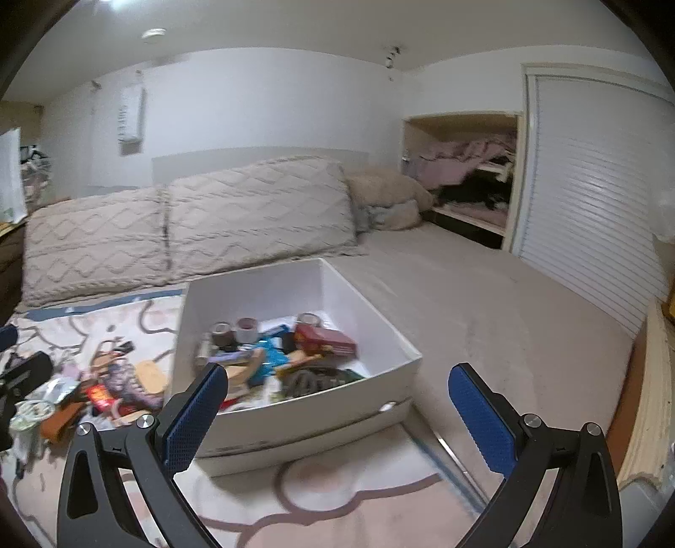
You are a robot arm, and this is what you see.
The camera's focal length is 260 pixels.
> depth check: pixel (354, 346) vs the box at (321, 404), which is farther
Pixel (354, 346)
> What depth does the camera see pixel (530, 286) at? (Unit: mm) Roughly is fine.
676 millimeters
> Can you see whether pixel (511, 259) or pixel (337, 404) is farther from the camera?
Pixel (511, 259)
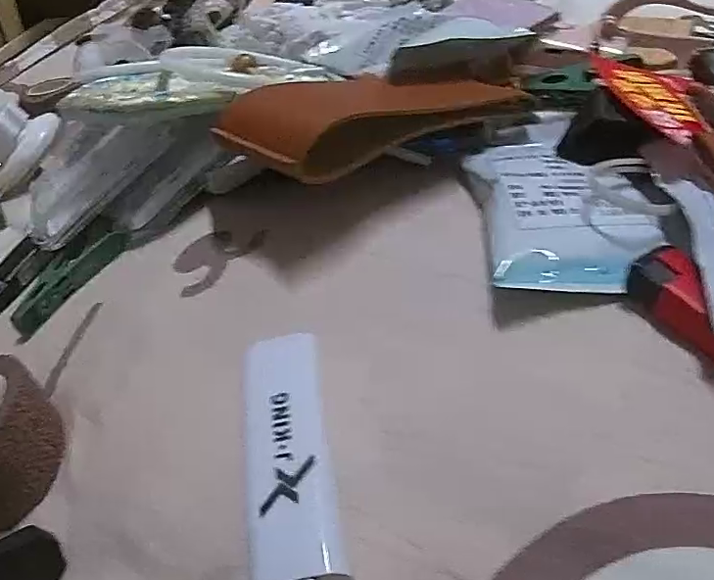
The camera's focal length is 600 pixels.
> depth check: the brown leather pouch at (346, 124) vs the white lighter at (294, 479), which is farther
The brown leather pouch
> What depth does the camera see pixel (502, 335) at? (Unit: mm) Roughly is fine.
147 millimeters
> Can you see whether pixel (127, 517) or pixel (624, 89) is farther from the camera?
Pixel (624, 89)
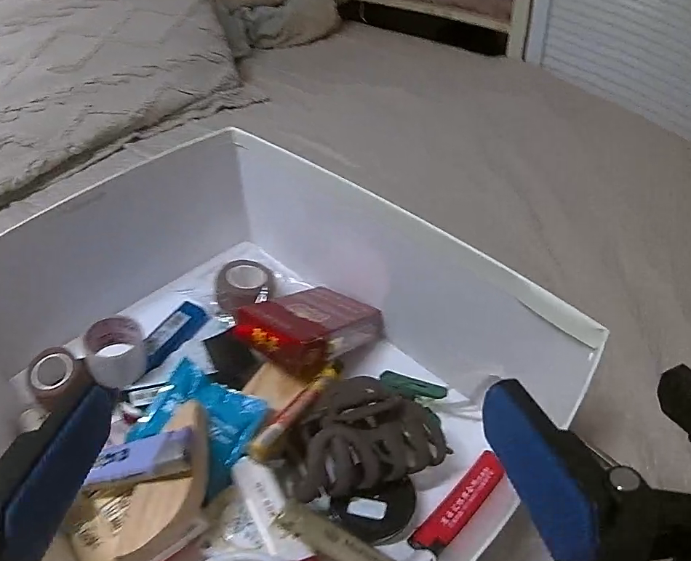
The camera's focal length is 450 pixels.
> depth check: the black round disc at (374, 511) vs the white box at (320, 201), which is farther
The white box
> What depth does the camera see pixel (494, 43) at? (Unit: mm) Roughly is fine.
940 millimeters
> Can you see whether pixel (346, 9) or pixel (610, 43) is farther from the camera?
Pixel (346, 9)
